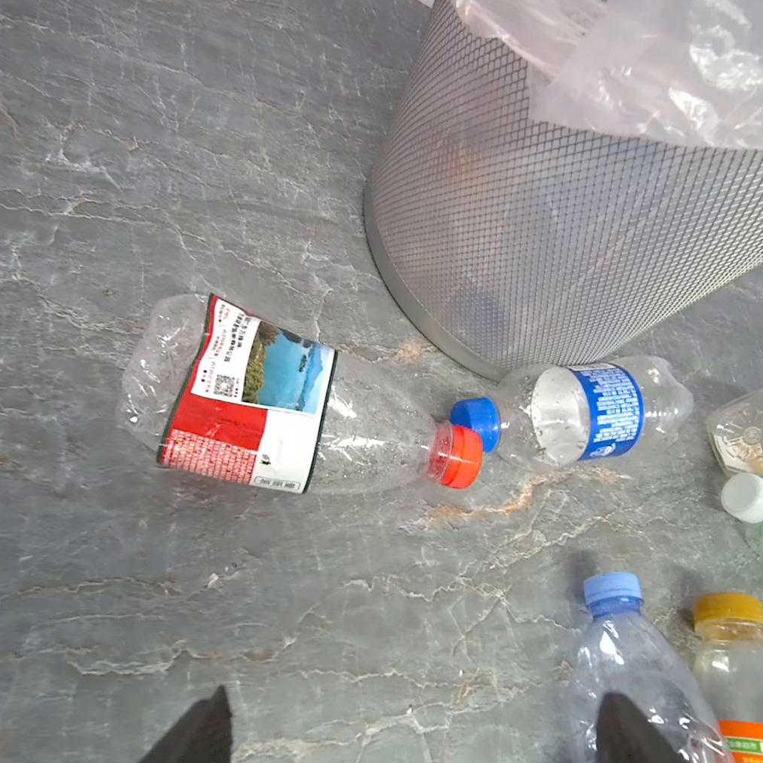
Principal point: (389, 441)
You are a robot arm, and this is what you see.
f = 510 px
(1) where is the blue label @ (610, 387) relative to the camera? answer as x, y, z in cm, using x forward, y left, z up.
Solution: (31.1, -12.8, 2.9)
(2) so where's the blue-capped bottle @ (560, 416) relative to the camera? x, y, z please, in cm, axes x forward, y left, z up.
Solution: (30.0, -9.4, 1.2)
